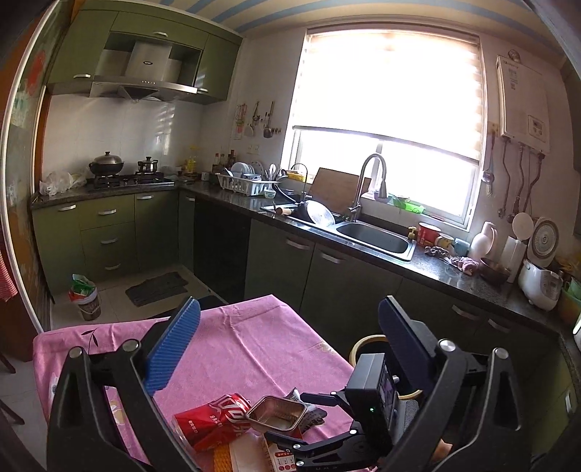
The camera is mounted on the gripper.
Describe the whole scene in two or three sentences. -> This is a kitchen with green cabinets and a dark countertop that runs along two walls, with a bright window above the sink. In the foreground, a table with a pink cloth holds a red package and a few other items. Black gripper parts with blue pads are visible at the bottom of the view.
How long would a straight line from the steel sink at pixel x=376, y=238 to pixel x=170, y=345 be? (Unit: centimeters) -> Straight line: 122.4 centimetres.
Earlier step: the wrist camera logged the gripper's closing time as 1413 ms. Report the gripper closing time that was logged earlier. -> The logged gripper closing time was 1413 ms.
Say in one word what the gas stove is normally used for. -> Cooking
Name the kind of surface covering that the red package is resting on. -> A pink tablecloth
